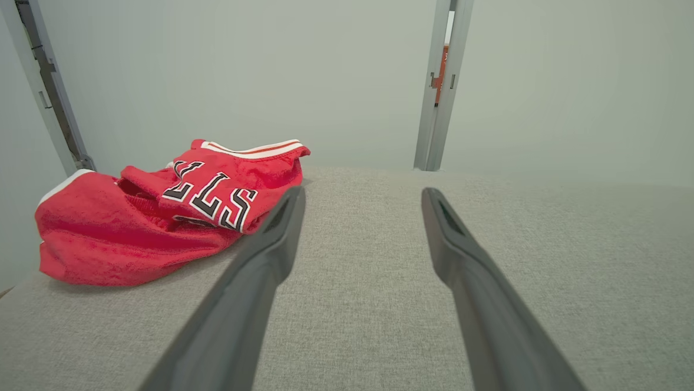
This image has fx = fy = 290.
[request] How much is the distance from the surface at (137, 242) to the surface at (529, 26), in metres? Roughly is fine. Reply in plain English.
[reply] Between the surface at (137, 242) and the surface at (529, 26), the distance is 0.84 metres.
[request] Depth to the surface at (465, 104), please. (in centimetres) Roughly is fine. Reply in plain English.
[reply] The distance from the camera to the surface at (465, 104) is 73 centimetres.
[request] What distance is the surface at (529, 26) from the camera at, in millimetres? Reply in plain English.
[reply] The estimated depth of the surface at (529, 26) from the camera is 632 millimetres.
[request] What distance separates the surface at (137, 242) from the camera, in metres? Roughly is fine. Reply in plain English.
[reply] Along the camera's viewing axis, the surface at (137, 242) is 0.27 metres out.
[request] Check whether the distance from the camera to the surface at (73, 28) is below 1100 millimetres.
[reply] Yes
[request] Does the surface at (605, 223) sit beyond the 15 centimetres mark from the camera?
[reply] Yes
